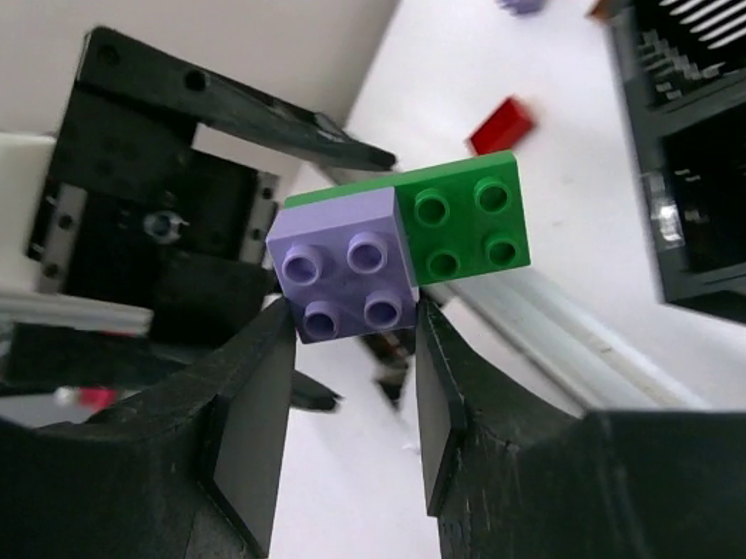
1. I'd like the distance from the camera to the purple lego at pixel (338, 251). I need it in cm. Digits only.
13.2
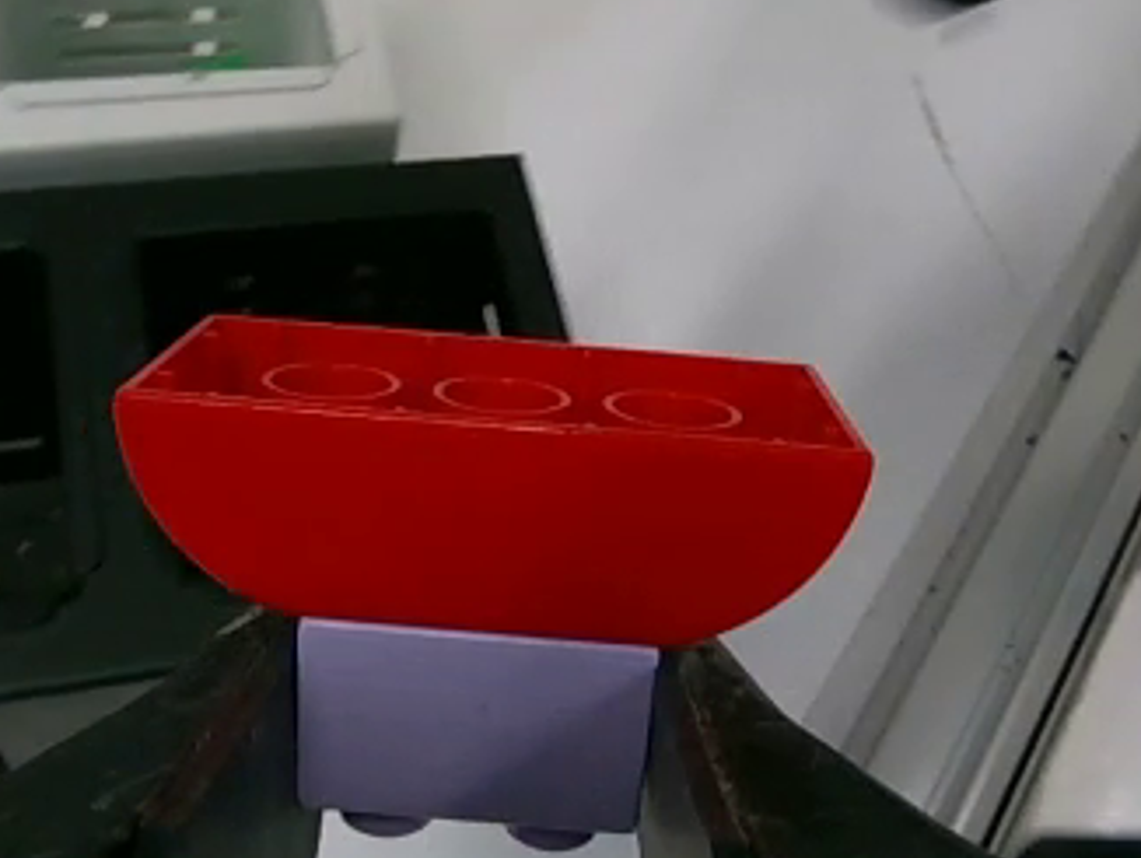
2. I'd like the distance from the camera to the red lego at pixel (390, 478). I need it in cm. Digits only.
11.5
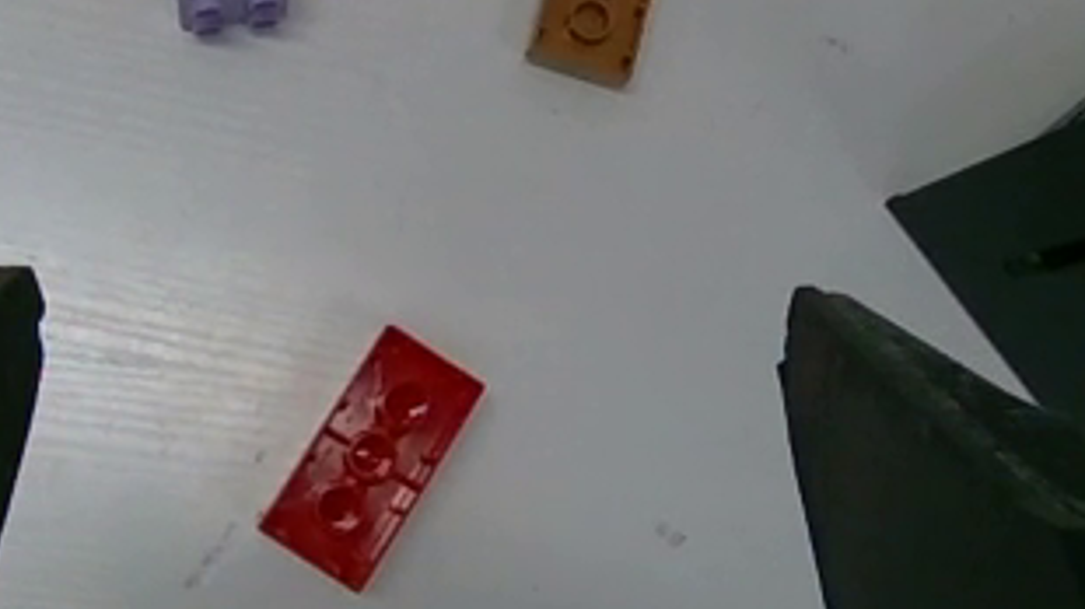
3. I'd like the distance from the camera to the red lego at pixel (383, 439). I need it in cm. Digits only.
36.3
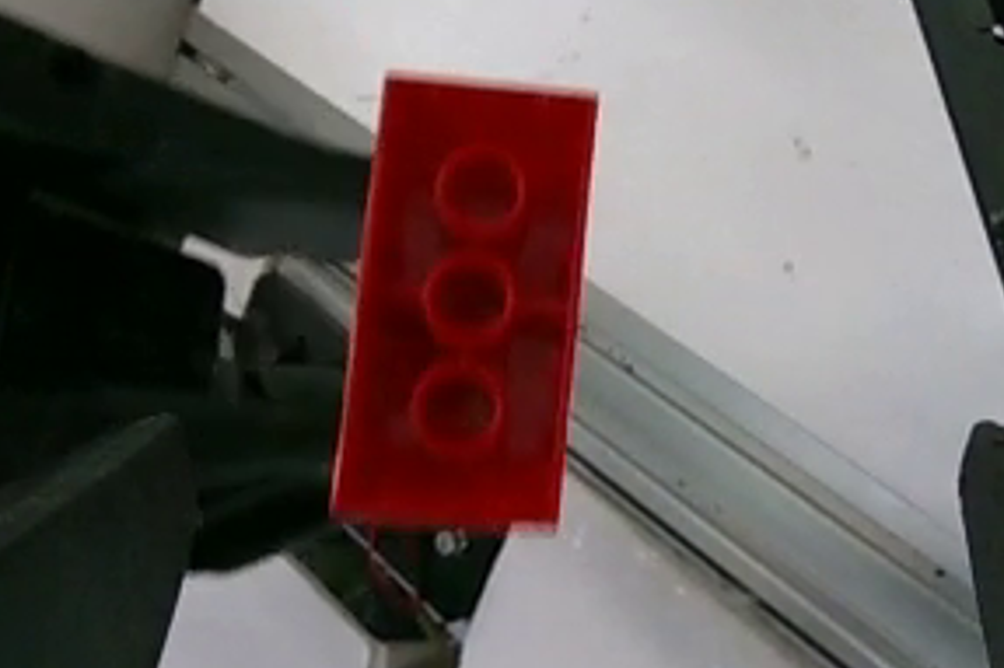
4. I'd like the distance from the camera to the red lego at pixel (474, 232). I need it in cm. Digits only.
19.3
